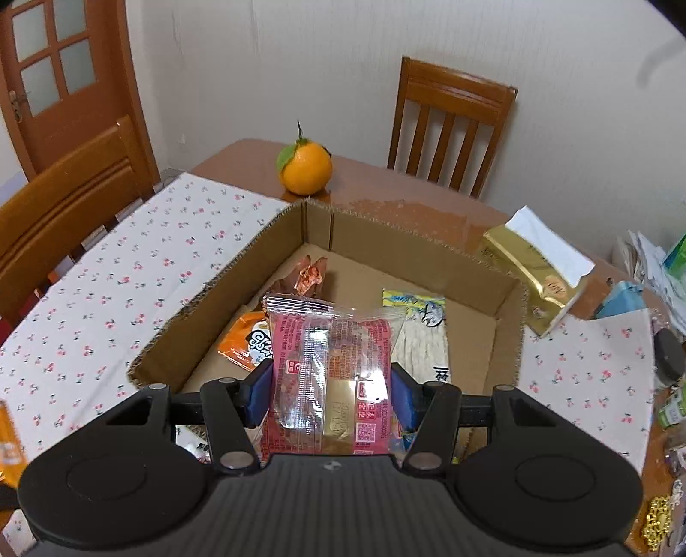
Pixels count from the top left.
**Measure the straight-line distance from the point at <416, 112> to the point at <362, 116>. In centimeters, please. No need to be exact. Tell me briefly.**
Straight-line distance, the point at <416, 112> to the point at <362, 116>: 24 cm.

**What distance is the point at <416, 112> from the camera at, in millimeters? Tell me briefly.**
The estimated depth of the point at <416, 112> from the camera is 933 mm.

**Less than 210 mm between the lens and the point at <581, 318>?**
No

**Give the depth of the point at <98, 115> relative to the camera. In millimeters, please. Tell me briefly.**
The z-distance from the camera to the point at <98, 115> is 1257 mm.

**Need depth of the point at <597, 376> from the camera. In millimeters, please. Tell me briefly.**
Measured from the camera, the point at <597, 376> is 281 mm away.

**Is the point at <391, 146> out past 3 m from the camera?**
No

